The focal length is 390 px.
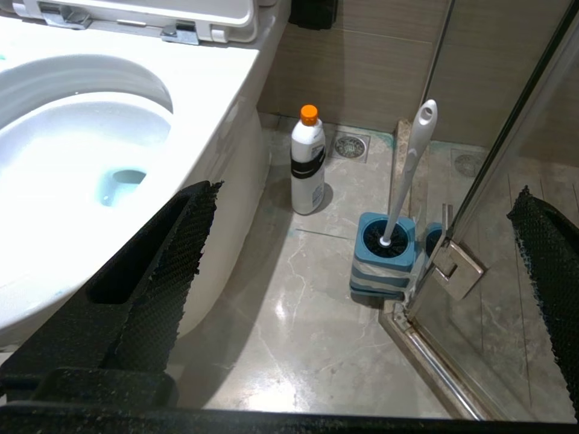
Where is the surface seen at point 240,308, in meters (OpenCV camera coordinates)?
(-0.093, 0.179, 0.773)

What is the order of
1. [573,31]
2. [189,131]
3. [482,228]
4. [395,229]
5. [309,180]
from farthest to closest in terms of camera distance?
[309,180] → [395,229] → [189,131] → [482,228] → [573,31]

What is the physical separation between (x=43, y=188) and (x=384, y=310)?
0.59m

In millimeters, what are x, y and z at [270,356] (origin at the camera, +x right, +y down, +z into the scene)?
(-32, 256, 716)

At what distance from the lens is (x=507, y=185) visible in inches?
13.51

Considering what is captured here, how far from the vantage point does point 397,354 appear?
700 mm

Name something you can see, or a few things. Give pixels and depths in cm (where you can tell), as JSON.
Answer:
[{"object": "metal hinge", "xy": [458, 272], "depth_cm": 46.2}, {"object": "glass shower door", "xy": [512, 120]}, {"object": "toilet brush", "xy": [413, 163]}, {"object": "cleaner", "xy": [307, 163], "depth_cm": 76.4}]

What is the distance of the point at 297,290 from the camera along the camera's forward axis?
0.79 meters

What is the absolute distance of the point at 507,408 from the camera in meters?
0.52

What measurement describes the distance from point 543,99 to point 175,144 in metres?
0.38

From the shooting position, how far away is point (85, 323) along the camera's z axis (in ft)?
0.25

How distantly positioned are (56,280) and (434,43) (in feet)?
2.66

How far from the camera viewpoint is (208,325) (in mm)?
755

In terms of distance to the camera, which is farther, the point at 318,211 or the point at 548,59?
the point at 318,211

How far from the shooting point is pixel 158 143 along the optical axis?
62.3 cm

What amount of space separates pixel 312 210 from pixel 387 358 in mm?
362

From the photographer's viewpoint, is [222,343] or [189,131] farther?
[222,343]

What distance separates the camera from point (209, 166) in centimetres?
48.7
